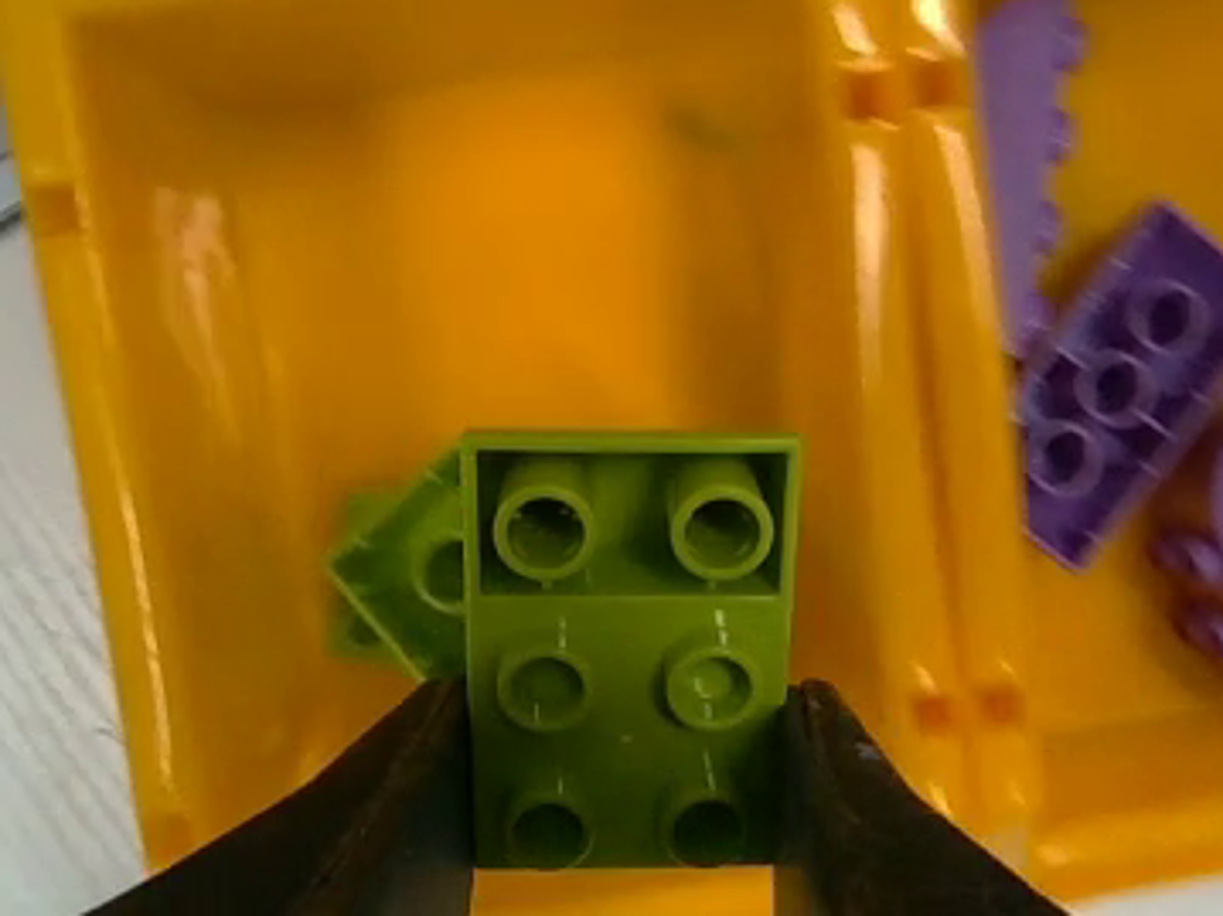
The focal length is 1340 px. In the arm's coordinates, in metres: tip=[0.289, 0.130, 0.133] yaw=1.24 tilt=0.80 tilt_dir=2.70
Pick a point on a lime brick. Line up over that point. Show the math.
Lime brick: at (628, 618)
Where the gripper would land: (611, 713)
Offset right in the image ≈ 0.001 m
Offset up in the image ≈ 0.014 m
Image right, in the arm's axes = (cos(yaw), sin(yaw)) = (cos(1.24), sin(1.24)) = (0.325, 0.946)
Image up, in the arm's axes = (-sin(yaw), cos(yaw)) = (-0.946, 0.325)
Move = offset right · image right + offset up · image up = 0.001 · (0.325, 0.946) + 0.014 · (-0.946, 0.325) = (-0.013, 0.005) m
Target = tip + move = (0.289, 0.130) + (-0.013, 0.005) = (0.276, 0.135) m
Length of the move = √((-0.013)² + 0.005²) = 0.014 m
Lined up already (within 0.02 m)? 0.014 < 0.02, so yes
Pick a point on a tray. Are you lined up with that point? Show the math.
Tray: at (97, 168)
Where the gripper would land: (611, 713)
Offset right in the image ≈ -0.066 m
Offset up in the image ≈ 0.067 m
Image right, in the arm's axes = (cos(yaw), sin(yaw)) = (cos(1.24), sin(1.24)) = (0.325, 0.946)
Image up, in the arm's axes = (-sin(yaw), cos(yaw)) = (-0.946, 0.325)
Move = offset right · image right + offset up · image up = -0.066 · (0.325, 0.946) + 0.067 · (-0.946, 0.325) = (-0.085, -0.041) m
Target = tip + move = (0.289, 0.130) + (-0.085, -0.041) = (0.204, 0.089) m
Length of the move = √((-0.085)² + (-0.041)²) = 0.094 m
Lined up (within 0.02 m)? 0.094 ≥ 0.02, so no
